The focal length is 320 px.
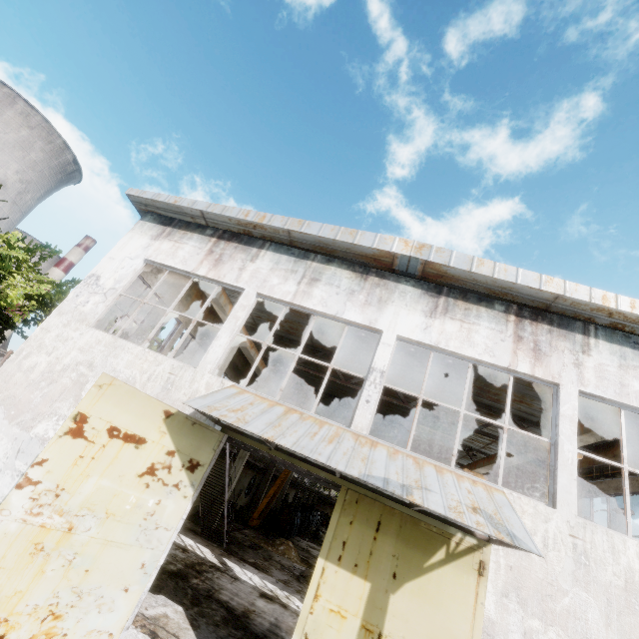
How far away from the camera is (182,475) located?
21.1ft

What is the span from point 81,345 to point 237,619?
8549 millimetres

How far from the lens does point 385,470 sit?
557 cm

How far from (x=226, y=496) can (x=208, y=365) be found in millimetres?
8180

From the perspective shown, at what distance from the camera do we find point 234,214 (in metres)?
10.0

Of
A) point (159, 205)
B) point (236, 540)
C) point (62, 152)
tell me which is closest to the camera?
point (159, 205)

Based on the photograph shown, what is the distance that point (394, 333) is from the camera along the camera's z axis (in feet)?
26.8

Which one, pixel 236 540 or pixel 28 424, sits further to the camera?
pixel 236 540

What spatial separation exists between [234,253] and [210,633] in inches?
384

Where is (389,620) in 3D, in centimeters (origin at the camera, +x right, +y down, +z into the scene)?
(119, 508, 539)

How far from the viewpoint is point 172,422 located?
20.8 ft

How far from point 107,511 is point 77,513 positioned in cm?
44

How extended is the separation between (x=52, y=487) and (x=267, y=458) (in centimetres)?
512

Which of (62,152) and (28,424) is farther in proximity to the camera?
(62,152)

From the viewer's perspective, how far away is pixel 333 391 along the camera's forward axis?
21344 mm

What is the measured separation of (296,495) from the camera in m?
41.1

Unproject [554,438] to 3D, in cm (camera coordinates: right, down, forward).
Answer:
(500, 254, 680)

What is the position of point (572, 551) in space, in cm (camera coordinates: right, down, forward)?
(451, 414, 570)

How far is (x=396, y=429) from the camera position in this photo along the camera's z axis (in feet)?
76.2

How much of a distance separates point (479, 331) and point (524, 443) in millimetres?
7425

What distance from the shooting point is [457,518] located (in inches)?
186

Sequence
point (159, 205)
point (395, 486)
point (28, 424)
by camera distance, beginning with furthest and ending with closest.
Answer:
point (159, 205), point (28, 424), point (395, 486)

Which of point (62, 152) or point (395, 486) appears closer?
point (395, 486)
